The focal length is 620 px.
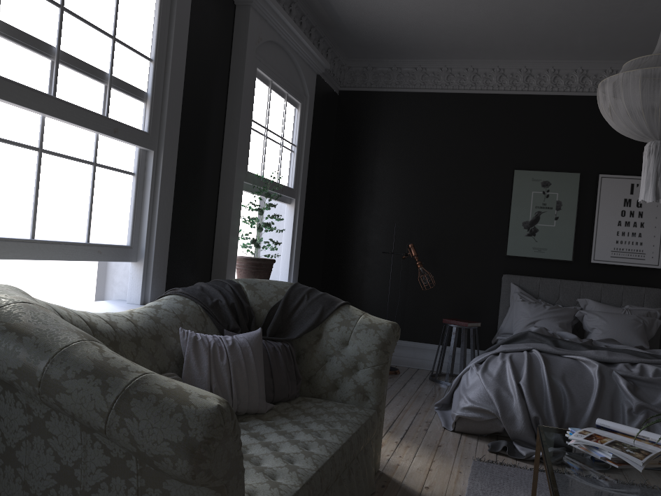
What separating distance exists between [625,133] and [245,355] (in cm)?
276

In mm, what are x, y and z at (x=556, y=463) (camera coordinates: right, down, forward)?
(941, 897, 2553)

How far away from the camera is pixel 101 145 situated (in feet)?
11.8

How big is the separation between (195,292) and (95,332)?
3.47 feet

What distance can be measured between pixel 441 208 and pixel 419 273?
1.13 meters

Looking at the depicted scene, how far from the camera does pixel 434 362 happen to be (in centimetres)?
720

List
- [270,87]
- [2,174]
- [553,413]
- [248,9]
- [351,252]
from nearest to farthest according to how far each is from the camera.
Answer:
1. [2,174]
2. [553,413]
3. [248,9]
4. [270,87]
5. [351,252]

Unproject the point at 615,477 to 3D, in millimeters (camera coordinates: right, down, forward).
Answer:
(1134, 914, 2438)

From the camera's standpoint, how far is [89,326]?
268 centimetres

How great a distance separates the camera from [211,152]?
16.3 feet

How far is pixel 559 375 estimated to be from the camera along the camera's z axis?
4.87 m

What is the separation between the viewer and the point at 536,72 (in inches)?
297

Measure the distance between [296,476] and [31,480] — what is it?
101 centimetres

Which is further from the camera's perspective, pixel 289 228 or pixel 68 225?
pixel 289 228

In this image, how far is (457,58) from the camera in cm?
771

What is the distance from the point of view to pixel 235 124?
202 inches

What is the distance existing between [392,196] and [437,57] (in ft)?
5.94

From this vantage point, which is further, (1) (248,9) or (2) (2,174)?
(1) (248,9)

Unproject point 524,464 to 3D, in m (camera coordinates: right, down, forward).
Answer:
(1.36, 1.52, 4.31)

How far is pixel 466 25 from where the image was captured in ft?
21.8

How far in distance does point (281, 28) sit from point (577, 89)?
3.82m

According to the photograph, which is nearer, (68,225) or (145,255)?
(68,225)

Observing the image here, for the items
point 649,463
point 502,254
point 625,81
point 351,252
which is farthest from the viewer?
point 351,252
